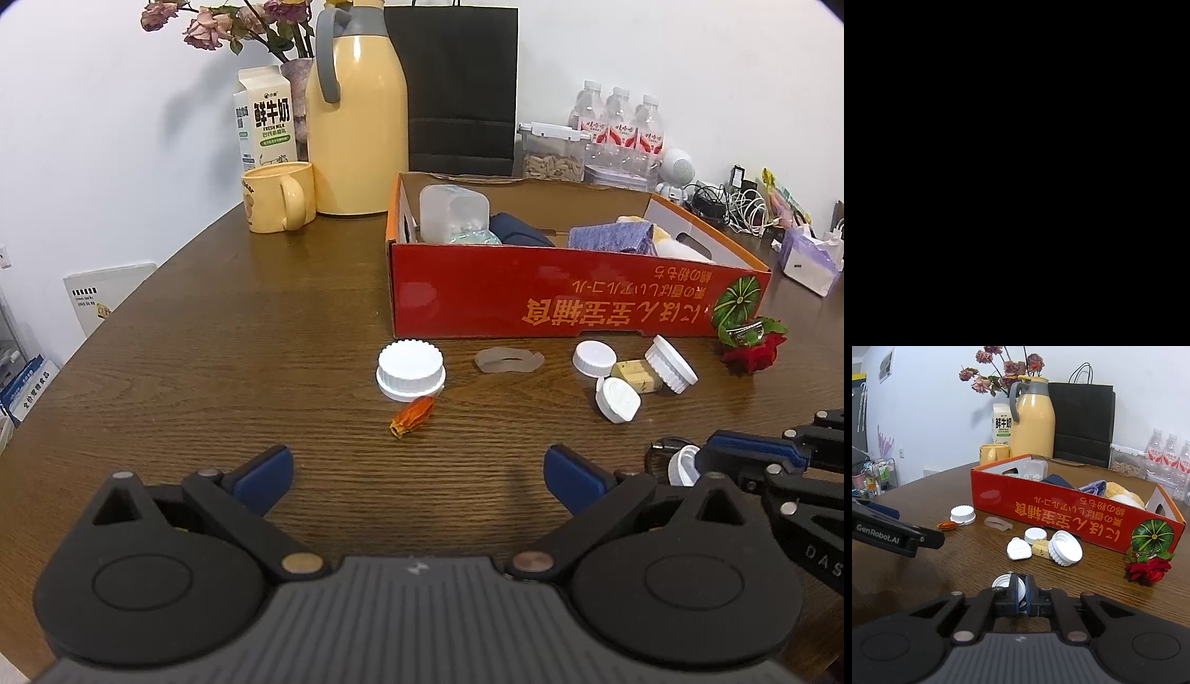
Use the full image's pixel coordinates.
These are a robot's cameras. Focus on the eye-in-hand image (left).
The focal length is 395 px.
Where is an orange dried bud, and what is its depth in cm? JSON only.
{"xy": [412, 415], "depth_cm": 19.9}
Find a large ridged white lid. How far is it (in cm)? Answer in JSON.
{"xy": [410, 368], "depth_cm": 22.0}
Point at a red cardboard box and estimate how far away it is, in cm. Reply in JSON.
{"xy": [527, 311], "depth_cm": 25.3}
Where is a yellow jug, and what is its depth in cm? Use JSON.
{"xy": [356, 121], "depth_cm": 42.3}
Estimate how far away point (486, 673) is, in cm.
3.6
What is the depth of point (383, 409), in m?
0.218
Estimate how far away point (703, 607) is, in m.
0.039
